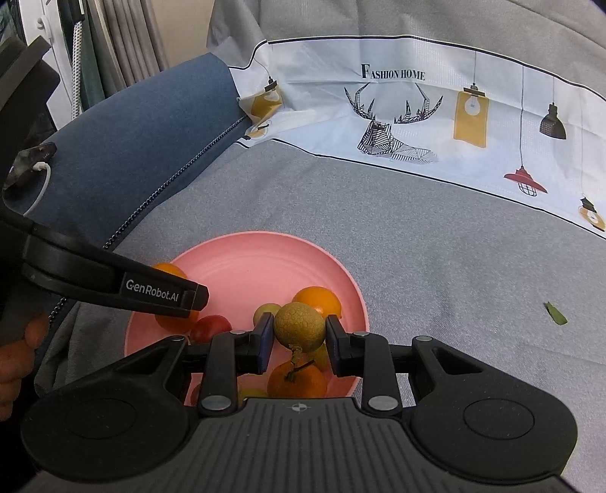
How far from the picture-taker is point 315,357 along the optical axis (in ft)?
0.597

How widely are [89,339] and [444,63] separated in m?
0.633

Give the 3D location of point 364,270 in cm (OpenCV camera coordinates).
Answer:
(6.1, 1.5, 26.5)

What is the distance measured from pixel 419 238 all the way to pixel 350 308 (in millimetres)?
126

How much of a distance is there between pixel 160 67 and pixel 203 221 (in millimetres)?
818

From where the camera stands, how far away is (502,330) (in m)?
0.198

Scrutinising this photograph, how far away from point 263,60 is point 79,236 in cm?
41.6

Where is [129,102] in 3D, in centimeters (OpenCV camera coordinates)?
(-24.1, -21.3, 30.2)

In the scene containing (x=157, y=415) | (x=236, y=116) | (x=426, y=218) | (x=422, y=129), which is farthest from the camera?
(x=236, y=116)

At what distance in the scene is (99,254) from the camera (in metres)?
0.078

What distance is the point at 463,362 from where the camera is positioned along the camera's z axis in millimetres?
71

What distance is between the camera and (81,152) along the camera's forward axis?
0.233 metres

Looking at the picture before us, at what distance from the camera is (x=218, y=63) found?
1.389 ft

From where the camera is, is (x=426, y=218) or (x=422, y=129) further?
(x=422, y=129)

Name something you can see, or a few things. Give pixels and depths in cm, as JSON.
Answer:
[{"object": "stemmed orange", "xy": [297, 379], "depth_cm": 16.8}]

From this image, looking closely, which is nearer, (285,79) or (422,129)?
(422,129)

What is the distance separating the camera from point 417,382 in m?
0.078

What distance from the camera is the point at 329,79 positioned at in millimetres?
466
